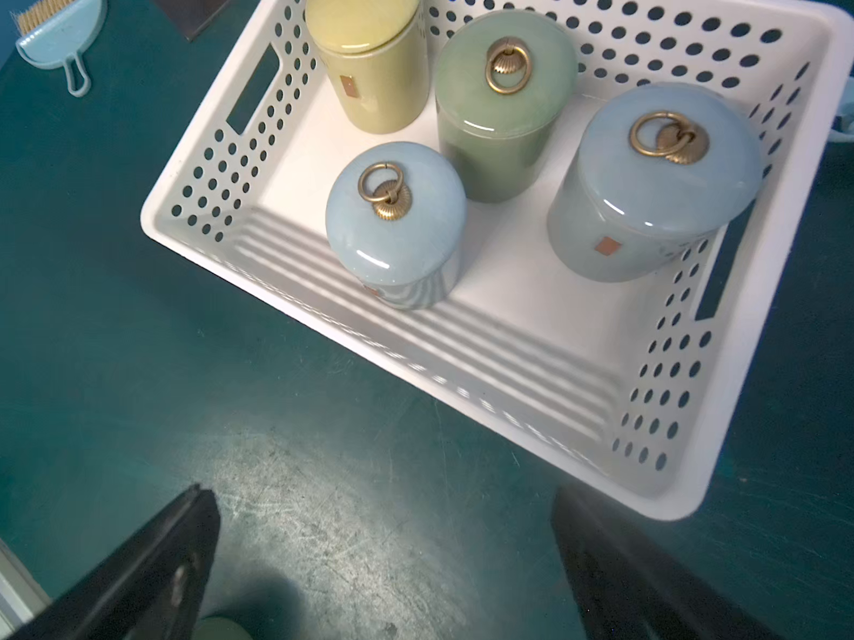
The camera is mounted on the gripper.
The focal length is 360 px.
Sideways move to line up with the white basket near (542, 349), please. right by 11.0 centimeters
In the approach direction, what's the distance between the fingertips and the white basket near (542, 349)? approximately 15.7 centimeters
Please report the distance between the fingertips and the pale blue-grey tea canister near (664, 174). approximately 19.5 centimeters
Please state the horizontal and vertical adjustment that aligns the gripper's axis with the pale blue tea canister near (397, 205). right by 0.5 centimeters, up by 4.7 centimeters
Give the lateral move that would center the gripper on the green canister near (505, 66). right by 6.5 centimeters
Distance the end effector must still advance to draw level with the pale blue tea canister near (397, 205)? approximately 13.6 centimeters
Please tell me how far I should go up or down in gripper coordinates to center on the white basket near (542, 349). down by 5.1 centimeters
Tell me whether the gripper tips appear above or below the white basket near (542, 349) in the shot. below
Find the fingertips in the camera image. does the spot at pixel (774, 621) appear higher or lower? lower
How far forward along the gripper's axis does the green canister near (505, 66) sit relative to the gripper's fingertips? approximately 17.5 centimeters
